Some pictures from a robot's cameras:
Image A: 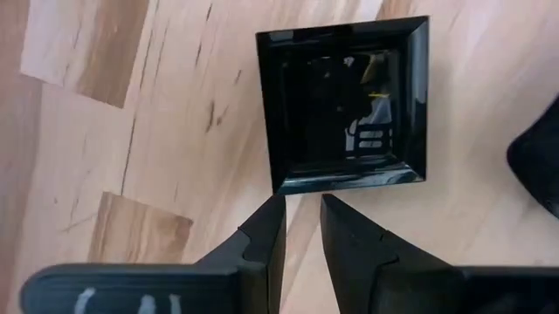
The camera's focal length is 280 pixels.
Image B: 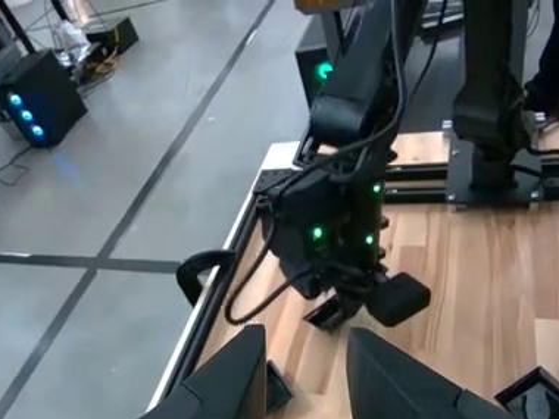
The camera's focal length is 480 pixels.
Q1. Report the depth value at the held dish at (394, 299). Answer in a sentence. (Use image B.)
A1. It's 471 mm away.

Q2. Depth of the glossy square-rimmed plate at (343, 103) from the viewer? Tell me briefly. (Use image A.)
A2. 114 mm or so.

